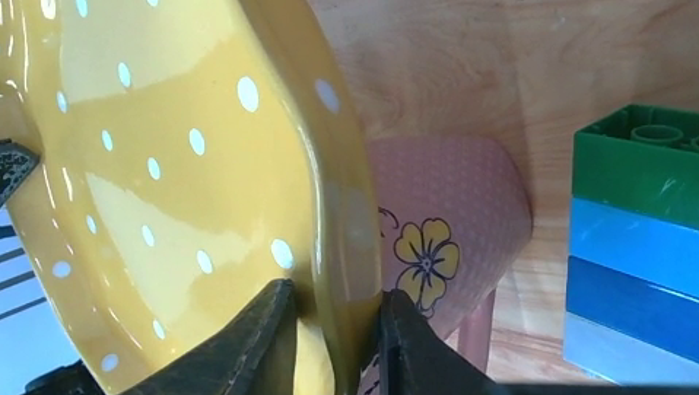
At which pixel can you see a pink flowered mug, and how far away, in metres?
[435,238], 0.178 metres

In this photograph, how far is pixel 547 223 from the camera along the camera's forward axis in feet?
0.734

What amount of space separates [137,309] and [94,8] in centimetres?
10.8

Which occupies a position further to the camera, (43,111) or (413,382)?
(43,111)

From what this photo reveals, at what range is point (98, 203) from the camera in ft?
0.733

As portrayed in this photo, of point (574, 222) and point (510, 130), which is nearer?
point (574, 222)

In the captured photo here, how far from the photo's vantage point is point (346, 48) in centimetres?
27.6

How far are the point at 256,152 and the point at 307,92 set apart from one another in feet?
0.098

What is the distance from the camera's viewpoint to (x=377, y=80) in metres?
0.268

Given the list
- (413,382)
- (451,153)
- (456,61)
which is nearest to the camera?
(413,382)

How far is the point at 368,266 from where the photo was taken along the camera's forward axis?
125mm

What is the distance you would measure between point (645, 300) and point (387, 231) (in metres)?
0.073

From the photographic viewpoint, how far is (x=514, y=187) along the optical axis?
21.9 cm

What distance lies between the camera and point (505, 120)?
0.224m

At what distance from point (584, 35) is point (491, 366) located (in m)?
0.148

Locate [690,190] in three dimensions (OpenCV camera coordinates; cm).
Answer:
(8.2, -0.2, 14.9)

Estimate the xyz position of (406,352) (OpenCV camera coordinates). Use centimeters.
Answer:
(0.9, 2.4, 9.6)

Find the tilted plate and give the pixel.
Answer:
(143, 120)

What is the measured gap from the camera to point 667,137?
16.9cm
